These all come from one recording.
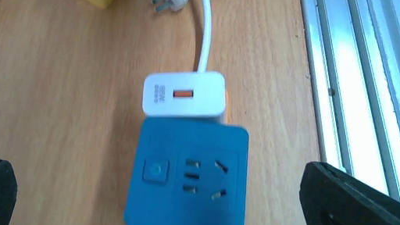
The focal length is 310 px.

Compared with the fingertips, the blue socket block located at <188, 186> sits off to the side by 1.5 cm to the right.
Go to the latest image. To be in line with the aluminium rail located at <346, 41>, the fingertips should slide 17.1 cm to the right.
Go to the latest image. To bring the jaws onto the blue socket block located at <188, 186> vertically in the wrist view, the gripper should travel 4.8 cm down.
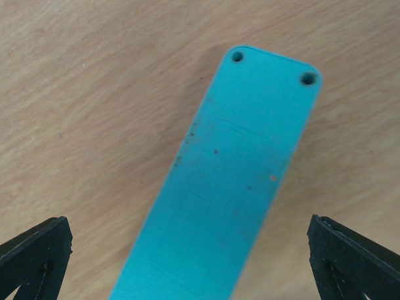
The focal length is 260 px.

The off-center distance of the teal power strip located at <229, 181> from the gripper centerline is 1.8 cm to the right.
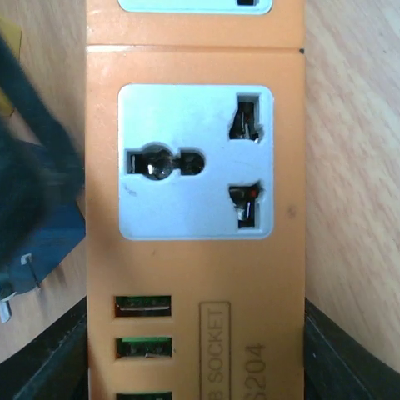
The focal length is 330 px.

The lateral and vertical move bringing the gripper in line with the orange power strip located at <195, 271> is 0.1 cm to the left and 2.5 cm up.
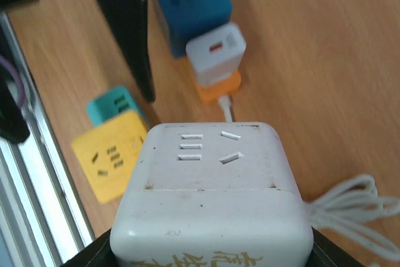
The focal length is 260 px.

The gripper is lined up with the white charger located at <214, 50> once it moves 0.3 cm to the right and 4.7 cm up.
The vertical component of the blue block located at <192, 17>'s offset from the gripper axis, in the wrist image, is 7.3 cm up.
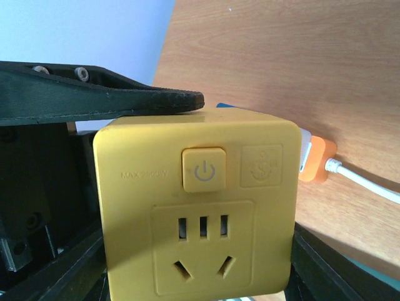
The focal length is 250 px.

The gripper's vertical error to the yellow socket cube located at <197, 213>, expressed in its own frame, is 2.4 cm up.
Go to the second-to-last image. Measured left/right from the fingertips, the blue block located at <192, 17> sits 1.7 cm to the left.
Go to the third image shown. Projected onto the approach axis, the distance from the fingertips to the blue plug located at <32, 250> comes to 4.9 cm.
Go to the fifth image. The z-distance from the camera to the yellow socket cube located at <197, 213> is 7.2 cm.
